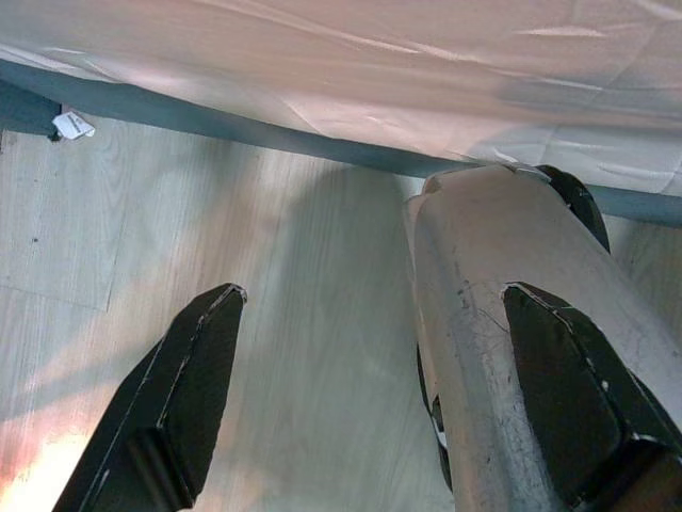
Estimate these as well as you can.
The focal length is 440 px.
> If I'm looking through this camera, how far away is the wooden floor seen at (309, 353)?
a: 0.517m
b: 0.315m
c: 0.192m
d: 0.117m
a: 0.517m
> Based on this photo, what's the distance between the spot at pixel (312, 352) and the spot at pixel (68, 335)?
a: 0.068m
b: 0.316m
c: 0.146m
b: 0.316m
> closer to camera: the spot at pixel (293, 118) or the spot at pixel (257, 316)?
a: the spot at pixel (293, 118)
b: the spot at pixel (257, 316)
a: the spot at pixel (293, 118)
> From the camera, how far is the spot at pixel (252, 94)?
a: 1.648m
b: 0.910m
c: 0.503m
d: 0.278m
d: 0.278m
